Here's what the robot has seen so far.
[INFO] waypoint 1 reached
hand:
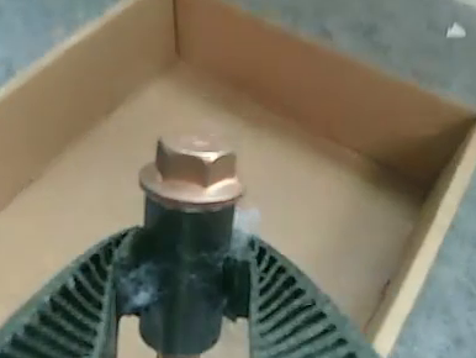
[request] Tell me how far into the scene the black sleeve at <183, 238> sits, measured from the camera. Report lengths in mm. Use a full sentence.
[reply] The camera sees the black sleeve at <183, 238> at a depth of 100 mm.
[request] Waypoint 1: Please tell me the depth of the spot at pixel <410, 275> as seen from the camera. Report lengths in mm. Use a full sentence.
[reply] The camera depth at the spot at pixel <410, 275> is 163 mm.
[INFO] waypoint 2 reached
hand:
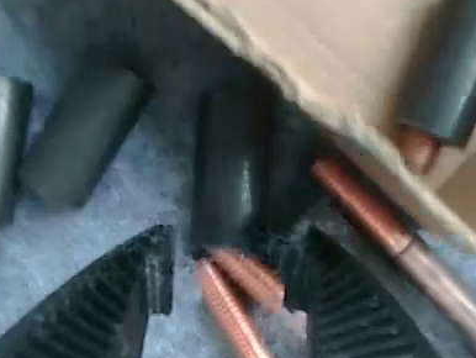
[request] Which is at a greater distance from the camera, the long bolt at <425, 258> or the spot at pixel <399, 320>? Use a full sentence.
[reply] Between the long bolt at <425, 258> and the spot at pixel <399, 320>, the greater distance from the camera belongs to the long bolt at <425, 258>.
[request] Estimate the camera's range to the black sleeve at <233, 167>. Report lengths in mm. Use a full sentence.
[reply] The distance from the camera to the black sleeve at <233, 167> comes out to 126 mm.
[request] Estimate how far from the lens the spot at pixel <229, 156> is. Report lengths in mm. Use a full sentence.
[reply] Looking through the camera, the spot at pixel <229, 156> is about 126 mm away.
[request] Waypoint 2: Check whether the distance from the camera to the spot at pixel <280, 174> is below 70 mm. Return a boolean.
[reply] false
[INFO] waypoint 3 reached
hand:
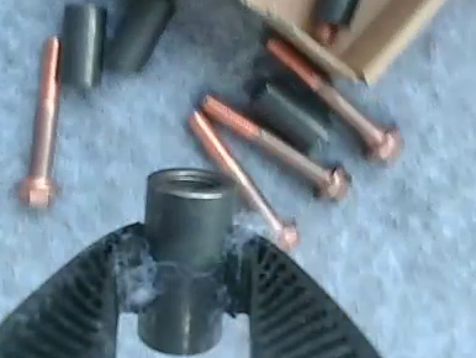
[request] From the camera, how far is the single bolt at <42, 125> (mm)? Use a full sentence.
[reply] The single bolt at <42, 125> appears at a camera distance of 236 mm.
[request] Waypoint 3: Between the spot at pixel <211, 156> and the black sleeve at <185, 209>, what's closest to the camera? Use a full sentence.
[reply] The spot at pixel <211, 156> and the black sleeve at <185, 209> differ in depth, and the closer of them is the black sleeve at <185, 209>.
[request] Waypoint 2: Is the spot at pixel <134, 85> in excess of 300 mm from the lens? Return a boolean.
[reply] false
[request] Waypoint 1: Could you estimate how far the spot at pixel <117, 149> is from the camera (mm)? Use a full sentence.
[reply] The distance from the camera to the spot at pixel <117, 149> is 246 mm.
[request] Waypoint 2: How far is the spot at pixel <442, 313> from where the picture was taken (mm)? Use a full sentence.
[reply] The spot at pixel <442, 313> lies at roughly 141 mm from the camera.
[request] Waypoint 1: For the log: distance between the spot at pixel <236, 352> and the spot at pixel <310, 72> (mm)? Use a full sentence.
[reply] A straight line from the spot at pixel <236, 352> to the spot at pixel <310, 72> would be 115 mm long.
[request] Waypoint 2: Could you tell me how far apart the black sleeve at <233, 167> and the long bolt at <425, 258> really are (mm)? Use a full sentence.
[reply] The 3D distance between the black sleeve at <233, 167> and the long bolt at <425, 258> comes to 50 mm.
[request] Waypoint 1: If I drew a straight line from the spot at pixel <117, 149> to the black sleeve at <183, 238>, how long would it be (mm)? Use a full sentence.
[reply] Going straight from the spot at pixel <117, 149> to the black sleeve at <183, 238> covers 153 mm.
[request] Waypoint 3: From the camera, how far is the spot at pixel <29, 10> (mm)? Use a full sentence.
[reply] The image puts the spot at pixel <29, 10> at a depth of 234 mm.
